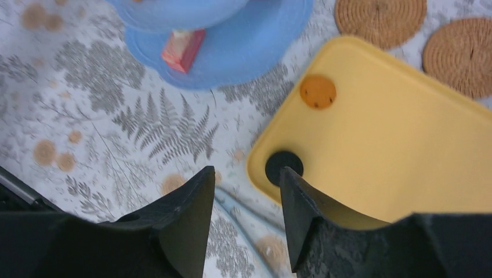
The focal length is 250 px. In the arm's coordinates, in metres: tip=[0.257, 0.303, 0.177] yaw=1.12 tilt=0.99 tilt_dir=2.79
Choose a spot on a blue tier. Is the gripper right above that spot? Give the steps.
Blue tier: pixel (246, 43)
Where the gripper would land: (270, 170)
Error right in the image ≈ -0.028 m
Error up in the image ≈ 0.169 m
Image right, in the arm's axes = (cos(yaw), sin(yaw)) = (cos(1.12), sin(1.12)) = (0.436, 0.900)
Image up, in the arm's axes = (-sin(yaw), cos(yaw)) = (-0.900, 0.436)
Move = error right × image right + error up × image up = -0.028 × (0.436, 0.900) + 0.169 × (-0.900, 0.436) = (-0.164, 0.048) m
New position = tip + move = (0.257, 0.303) + (-0.164, 0.048) = (0.093, 0.351) m
Length of the move = √((-0.164)² + 0.048²) = 0.171 m
Lined up (within 0.02 m)? 0.171 ≥ 0.02, so no
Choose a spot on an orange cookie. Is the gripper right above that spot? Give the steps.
Orange cookie: pixel (318, 91)
Where the gripper would land: (270, 170)
Error right in the image ≈ 0.061 m
Error up in the image ≈ 0.096 m
Image right, in the arm's axes = (cos(yaw), sin(yaw)) = (cos(1.12), sin(1.12)) = (0.436, 0.900)
Image up, in the arm's axes = (-sin(yaw), cos(yaw)) = (-0.900, 0.436)
Move = error right × image right + error up × image up = 0.061 × (0.436, 0.900) + 0.096 × (-0.900, 0.436) = (-0.060, 0.097) m
New position = tip + move = (0.257, 0.303) + (-0.060, 0.097) = (0.197, 0.400) m
Length of the move = √((-0.060)² + 0.097²) = 0.114 m
Lined up (within 0.02 m)? 0.114 ≥ 0.02, so no
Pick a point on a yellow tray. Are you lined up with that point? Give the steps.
Yellow tray: pixel (391, 149)
Where the gripper would land: (270, 170)
Error right in the image ≈ 0.143 m
Error up in the image ≈ 0.024 m
Image right, in the arm's axes = (cos(yaw), sin(yaw)) = (cos(1.12), sin(1.12)) = (0.436, 0.900)
Image up, in the arm's axes = (-sin(yaw), cos(yaw)) = (-0.900, 0.436)
Move = error right × image right + error up × image up = 0.143 × (0.436, 0.900) + 0.024 × (-0.900, 0.436) = (0.041, 0.139) m
New position = tip + move = (0.257, 0.303) + (0.041, 0.139) = (0.298, 0.442) m
Length of the move = √(0.041² + 0.139²) = 0.145 m
Lined up (within 0.02 m)? 0.145 ≥ 0.02, so no
